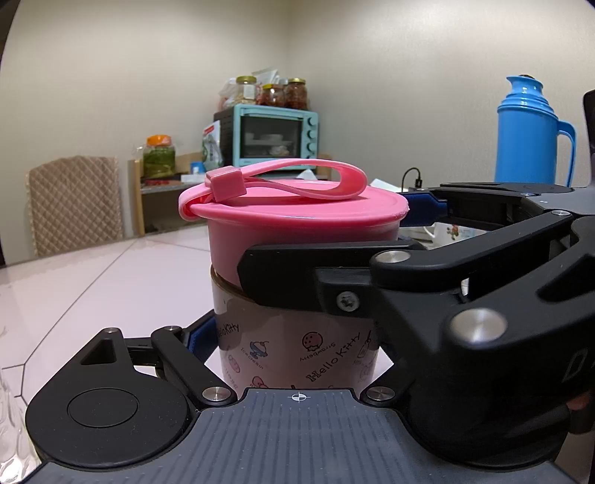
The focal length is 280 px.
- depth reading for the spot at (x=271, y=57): 1.275 m
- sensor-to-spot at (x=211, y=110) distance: 1.171 m
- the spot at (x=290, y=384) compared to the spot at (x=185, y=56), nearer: the spot at (x=290, y=384)
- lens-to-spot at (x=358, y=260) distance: 0.069 m
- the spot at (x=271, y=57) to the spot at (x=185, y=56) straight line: 0.485 m
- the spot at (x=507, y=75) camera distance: 0.577 m
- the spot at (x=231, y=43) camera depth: 1.123 m
